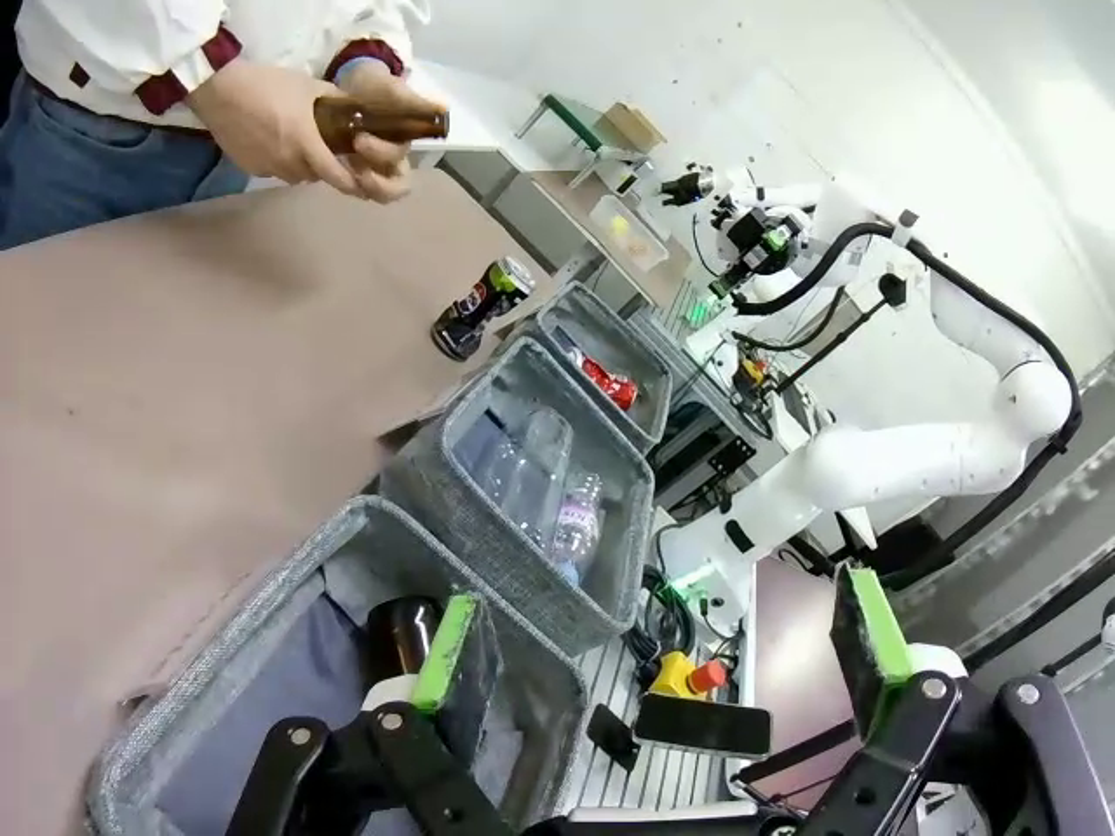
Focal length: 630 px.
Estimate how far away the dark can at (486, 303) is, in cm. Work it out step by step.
Actual span ≈ 13.6 cm
Endpoints: (442, 349), (524, 266)
Span in the image = √((524 − 442)² + (349 − 266)²) = 117 px
Depth = focal length × actual span / span in the image = 630 × 13.6 / 117 = 73.2 cm
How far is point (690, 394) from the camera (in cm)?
199.8
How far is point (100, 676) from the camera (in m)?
0.27
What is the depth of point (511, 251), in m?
1.08
